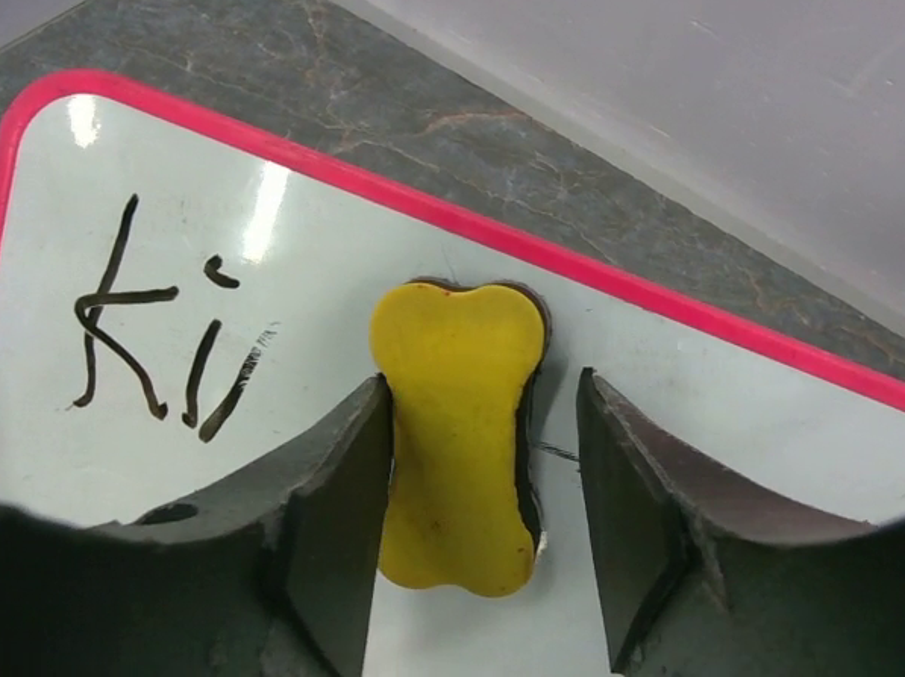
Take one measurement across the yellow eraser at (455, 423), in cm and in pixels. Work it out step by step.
Physical span: about 6.4 cm
Opposite edges: (449, 584), (460, 290)
Apparent span = sqrt((460 - 449)^2 + (584 - 290)^2) = 294 px
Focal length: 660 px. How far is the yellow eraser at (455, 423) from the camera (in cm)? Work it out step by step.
Distance = focal length * physical span / apparent span = 660 * 6.4 / 294 = 14.4 cm
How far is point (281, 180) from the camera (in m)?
0.154
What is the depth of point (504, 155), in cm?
45.5
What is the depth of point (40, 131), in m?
0.154
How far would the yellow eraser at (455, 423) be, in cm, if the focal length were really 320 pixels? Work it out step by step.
Distance = focal length * physical span / apparent span = 320 * 6.4 / 294 = 7.0 cm
